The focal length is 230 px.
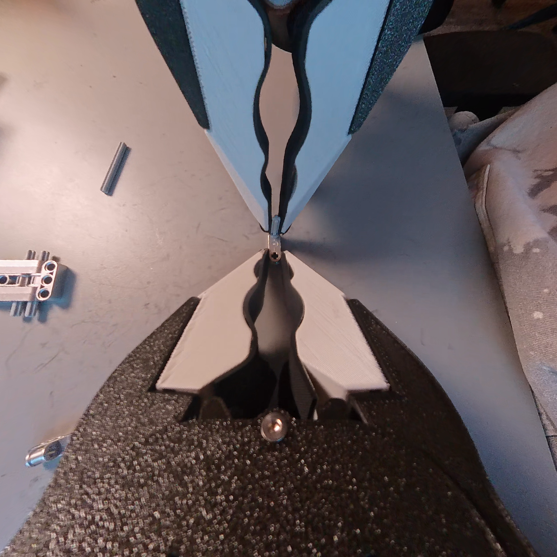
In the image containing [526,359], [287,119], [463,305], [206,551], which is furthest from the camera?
[287,119]

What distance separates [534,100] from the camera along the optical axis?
18.8 centimetres

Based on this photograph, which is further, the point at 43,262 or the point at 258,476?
the point at 43,262

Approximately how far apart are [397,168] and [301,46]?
0.425 ft

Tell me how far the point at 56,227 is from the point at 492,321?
0.951 ft

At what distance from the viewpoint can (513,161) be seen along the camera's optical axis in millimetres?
175

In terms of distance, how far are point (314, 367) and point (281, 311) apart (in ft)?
0.259

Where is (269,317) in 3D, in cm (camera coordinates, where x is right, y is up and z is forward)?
(-0.6, -2.5, 14.6)

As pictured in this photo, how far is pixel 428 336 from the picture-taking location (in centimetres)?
14.9

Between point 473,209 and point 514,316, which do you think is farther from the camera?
point 473,209

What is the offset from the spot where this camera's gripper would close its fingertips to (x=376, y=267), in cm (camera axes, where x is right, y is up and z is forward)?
(6.6, -0.7, 0.5)

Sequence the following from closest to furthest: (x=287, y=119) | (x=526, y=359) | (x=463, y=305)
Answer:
1. (x=526, y=359)
2. (x=463, y=305)
3. (x=287, y=119)

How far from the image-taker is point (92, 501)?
42mm

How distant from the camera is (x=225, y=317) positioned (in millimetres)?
87

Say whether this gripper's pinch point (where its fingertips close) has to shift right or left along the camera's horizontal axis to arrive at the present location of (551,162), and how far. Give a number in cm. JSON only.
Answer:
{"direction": "right", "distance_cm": 19.2}

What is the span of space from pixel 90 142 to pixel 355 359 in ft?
0.722

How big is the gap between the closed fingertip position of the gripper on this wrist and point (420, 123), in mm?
163

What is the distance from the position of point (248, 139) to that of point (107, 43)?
0.655ft

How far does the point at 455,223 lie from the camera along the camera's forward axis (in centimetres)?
16.9

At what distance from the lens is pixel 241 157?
0.344 ft

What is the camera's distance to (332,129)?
0.322 feet

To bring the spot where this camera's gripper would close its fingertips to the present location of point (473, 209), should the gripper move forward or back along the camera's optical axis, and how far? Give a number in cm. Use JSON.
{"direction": "forward", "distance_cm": 2.0}

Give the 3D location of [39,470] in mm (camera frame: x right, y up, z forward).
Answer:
(-123, -99, 120)

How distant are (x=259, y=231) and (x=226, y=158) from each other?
5.9 cm

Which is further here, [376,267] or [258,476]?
[376,267]

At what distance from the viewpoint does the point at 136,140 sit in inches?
6.66

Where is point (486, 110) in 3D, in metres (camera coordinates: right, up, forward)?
(0.242, 0.195, 0.272)
